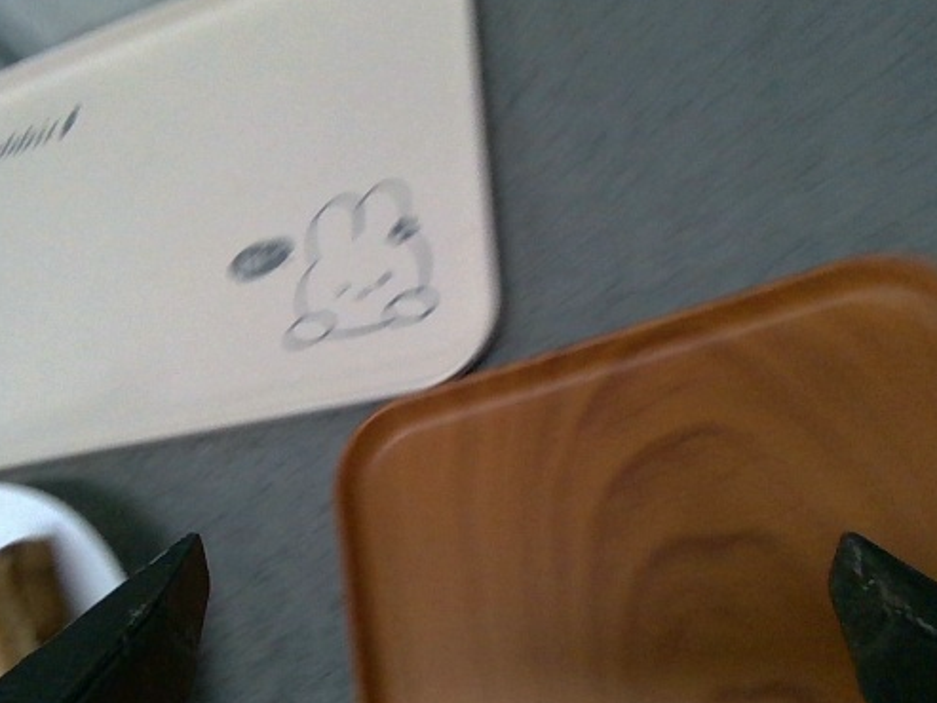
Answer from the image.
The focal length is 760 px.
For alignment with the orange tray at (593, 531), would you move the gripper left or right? Right.
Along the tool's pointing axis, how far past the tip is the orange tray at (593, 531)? Approximately 4.6 inches.
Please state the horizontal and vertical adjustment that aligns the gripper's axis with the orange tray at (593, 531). Right: 1.7 inches / down: 3.8 inches.
